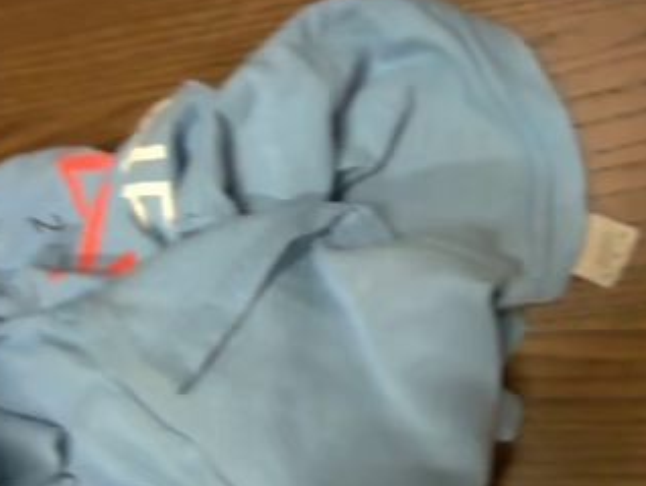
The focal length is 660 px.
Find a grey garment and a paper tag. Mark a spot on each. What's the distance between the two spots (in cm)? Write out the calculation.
Grey garment: at (228, 322), depth ≈ 25.8 cm
Paper tag: at (608, 236), depth ≈ 26.5 cm
Gap in the image plane ≈ 15.5 cm
Depth gap = 26.5 - 25.8 = 0.7 cm
Total distance = √(gap in the image plane² + depth gap²) = √(15.5² + 0.7²) = 15.5 cm
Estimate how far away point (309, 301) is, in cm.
26.6
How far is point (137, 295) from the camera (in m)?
0.271
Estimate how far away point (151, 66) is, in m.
0.311
